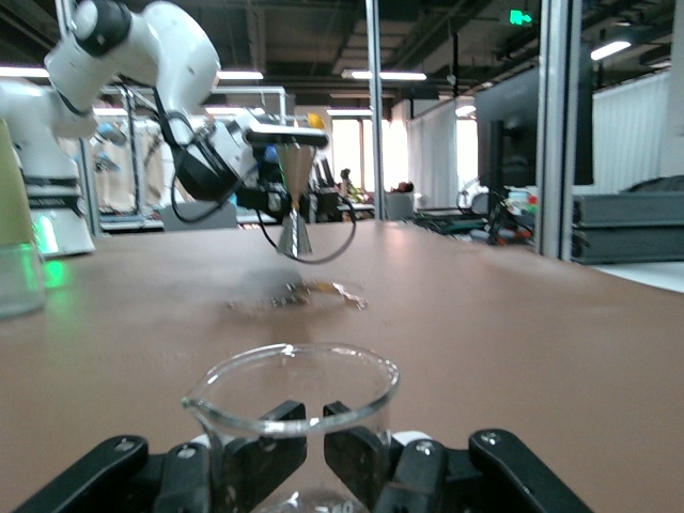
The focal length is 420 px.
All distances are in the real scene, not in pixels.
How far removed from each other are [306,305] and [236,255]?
0.472 meters

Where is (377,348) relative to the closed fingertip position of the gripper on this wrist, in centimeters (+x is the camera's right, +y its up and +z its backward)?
(4.0, -1.8, -19.2)

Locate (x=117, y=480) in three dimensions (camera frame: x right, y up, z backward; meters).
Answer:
(-0.053, -0.052, -0.095)

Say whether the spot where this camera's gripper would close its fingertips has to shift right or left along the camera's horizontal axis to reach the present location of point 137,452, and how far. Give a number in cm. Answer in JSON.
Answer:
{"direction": "left", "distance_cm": 4.0}

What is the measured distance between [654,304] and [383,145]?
1.445m

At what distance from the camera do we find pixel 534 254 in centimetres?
77.5

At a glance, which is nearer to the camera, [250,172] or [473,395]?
[473,395]

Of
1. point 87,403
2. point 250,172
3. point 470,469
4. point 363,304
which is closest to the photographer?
point 470,469

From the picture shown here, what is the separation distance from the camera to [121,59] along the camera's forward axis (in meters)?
0.795

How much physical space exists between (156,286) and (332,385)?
56.8cm

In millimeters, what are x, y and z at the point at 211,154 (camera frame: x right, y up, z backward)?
(-179, 140, -554)

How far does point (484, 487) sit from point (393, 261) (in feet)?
2.270

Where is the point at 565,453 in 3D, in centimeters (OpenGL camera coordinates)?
(11.2, -9.9, -20.7)

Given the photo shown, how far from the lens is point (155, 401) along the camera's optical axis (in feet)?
0.904

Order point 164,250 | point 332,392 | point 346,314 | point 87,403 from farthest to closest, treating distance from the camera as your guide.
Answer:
point 164,250 > point 346,314 > point 87,403 > point 332,392

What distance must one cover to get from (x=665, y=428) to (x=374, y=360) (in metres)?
0.192

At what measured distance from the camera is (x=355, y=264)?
775mm

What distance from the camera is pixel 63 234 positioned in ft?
3.198

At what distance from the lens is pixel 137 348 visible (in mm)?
375

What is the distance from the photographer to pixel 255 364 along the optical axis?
0.143m

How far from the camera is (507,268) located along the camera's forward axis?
666 mm

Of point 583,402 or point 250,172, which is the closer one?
point 583,402

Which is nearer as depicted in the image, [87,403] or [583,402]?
[583,402]

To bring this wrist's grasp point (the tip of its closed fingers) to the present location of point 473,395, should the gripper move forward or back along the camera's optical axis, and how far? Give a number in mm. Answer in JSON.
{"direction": "forward", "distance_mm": 104}

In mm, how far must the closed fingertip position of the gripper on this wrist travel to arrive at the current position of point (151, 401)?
167

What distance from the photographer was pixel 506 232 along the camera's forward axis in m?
1.031

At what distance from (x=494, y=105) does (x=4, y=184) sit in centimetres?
125.2
